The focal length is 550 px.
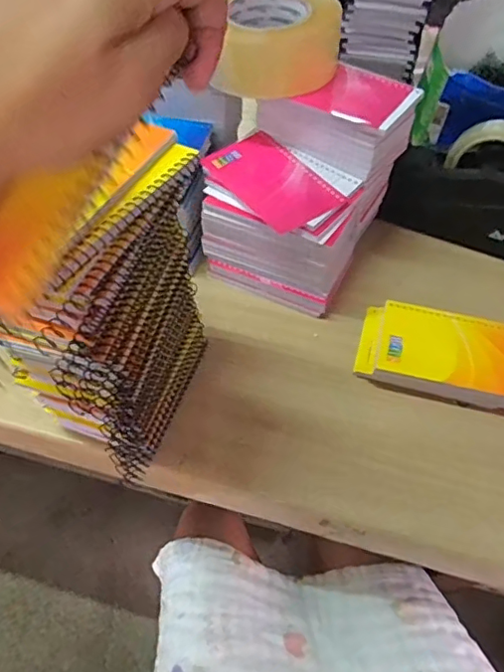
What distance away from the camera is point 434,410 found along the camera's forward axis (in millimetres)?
509

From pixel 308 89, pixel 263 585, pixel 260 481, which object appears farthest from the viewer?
pixel 263 585

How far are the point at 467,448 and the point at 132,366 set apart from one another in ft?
1.003

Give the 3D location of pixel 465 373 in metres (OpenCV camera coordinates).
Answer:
(0.189, 0.033, 0.492)

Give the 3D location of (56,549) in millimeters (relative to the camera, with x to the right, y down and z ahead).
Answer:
(-473, 515, 1324)

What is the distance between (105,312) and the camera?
32.3cm

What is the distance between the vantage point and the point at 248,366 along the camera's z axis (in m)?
0.529

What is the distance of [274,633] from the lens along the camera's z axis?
570mm

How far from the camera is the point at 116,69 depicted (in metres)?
0.173

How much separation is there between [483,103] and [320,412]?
368 millimetres

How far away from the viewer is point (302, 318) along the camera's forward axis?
57.4 cm

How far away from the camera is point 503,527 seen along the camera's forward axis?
44.3 centimetres

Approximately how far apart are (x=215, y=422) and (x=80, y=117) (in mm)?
348

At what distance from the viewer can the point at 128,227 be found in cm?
31.5

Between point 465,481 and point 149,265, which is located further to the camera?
point 465,481

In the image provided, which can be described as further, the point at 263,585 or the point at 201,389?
the point at 263,585

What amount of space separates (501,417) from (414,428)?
8.3cm

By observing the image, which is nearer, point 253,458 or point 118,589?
point 253,458

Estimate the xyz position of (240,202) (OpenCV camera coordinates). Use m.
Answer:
(-0.011, -0.123, 0.514)

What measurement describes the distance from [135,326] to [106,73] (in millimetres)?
208

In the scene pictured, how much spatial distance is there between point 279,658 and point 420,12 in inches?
28.20

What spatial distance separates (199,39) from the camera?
212mm

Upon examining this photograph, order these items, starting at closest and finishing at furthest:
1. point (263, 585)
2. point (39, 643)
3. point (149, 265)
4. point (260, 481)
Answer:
1. point (149, 265)
2. point (260, 481)
3. point (263, 585)
4. point (39, 643)
